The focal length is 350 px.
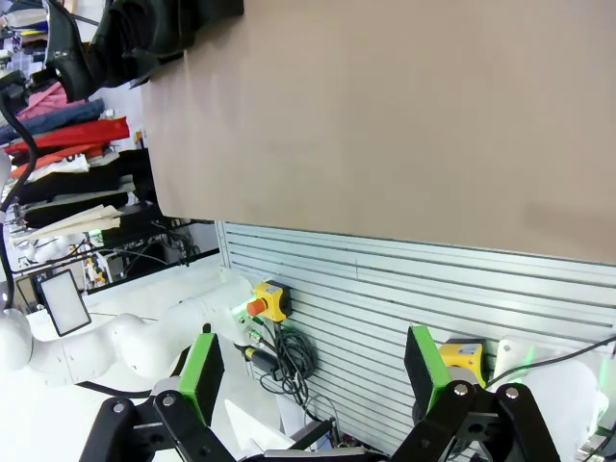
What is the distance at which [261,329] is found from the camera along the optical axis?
2.996ft

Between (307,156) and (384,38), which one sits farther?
(307,156)

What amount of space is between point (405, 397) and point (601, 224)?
55.6cm

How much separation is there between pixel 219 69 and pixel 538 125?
542mm

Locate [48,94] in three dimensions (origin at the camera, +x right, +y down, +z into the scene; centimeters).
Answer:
(-141.9, -77.9, 141.2)

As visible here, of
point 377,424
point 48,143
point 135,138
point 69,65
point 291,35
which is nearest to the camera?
point 291,35

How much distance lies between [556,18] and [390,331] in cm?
59.0

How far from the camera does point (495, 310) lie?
485mm

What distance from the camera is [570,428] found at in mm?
373

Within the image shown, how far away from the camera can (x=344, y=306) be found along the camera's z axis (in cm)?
73.0

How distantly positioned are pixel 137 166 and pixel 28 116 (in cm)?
74.9

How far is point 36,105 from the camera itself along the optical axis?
4.478ft

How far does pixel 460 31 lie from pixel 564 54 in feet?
0.367

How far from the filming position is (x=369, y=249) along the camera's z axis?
63.9 centimetres

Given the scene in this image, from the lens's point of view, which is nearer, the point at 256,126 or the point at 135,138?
the point at 256,126

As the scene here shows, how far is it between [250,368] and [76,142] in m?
1.447

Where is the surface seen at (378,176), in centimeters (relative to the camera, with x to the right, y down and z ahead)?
(8.7, -7.5, 42.2)

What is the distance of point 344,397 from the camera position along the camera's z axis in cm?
82.0

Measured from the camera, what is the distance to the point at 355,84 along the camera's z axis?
0.404m

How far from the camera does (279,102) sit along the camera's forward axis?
50.6 cm

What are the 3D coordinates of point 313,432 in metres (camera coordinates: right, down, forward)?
(0.010, 0.397, 0.635)

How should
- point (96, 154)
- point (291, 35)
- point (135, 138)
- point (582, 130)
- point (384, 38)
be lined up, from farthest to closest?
point (135, 138) > point (96, 154) > point (291, 35) > point (384, 38) > point (582, 130)

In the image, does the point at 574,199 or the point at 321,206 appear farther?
the point at 321,206
